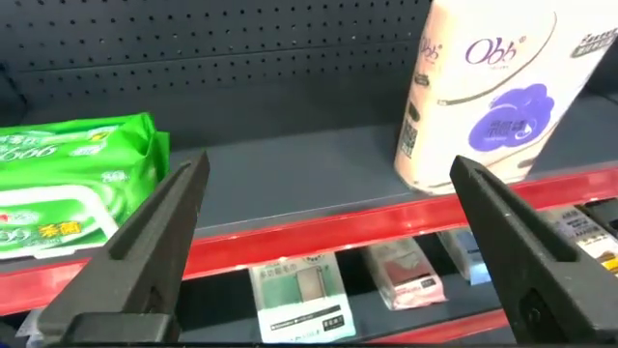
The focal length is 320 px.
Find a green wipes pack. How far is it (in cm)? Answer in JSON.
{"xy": [67, 193], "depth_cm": 23.2}
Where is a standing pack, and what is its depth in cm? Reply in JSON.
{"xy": [488, 87], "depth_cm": 25.9}
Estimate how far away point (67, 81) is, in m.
0.455
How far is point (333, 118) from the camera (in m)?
0.450
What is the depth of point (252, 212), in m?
0.321
